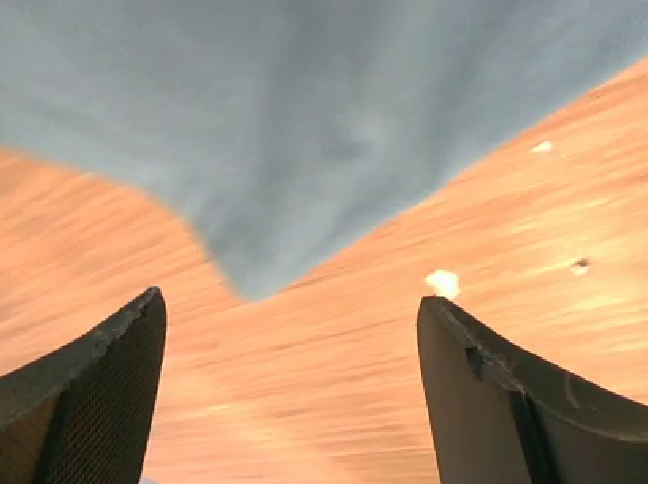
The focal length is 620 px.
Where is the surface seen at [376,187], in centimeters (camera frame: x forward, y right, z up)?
(19.8, 1.6, 1.7)

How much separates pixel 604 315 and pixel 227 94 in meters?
0.15

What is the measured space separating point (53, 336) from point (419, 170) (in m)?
0.24

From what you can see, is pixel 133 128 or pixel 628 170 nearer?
pixel 628 170

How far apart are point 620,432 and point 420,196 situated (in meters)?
0.14

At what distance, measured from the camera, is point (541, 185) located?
0.600 ft

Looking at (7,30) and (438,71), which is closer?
(438,71)

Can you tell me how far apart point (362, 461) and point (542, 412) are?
0.31m

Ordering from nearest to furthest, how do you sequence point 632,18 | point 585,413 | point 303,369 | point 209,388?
point 585,413
point 632,18
point 303,369
point 209,388

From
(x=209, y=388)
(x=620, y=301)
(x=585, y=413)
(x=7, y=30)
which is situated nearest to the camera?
(x=585, y=413)

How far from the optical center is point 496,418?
0.09 m

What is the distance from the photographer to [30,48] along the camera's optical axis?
185mm

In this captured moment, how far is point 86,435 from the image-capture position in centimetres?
9.3

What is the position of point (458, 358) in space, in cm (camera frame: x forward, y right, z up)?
(11.4, 2.4, -2.1)

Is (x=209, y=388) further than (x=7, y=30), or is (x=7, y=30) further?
(x=209, y=388)

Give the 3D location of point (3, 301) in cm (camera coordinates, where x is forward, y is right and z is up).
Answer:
(31.9, -16.7, -3.1)

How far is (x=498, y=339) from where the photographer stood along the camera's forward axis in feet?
0.37

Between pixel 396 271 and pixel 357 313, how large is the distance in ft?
0.11

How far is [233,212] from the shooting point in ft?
0.73

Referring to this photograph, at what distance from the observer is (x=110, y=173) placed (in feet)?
0.72

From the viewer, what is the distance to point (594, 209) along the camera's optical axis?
185 millimetres

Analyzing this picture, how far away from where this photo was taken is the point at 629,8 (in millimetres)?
138

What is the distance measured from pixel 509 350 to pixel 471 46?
8.2 cm
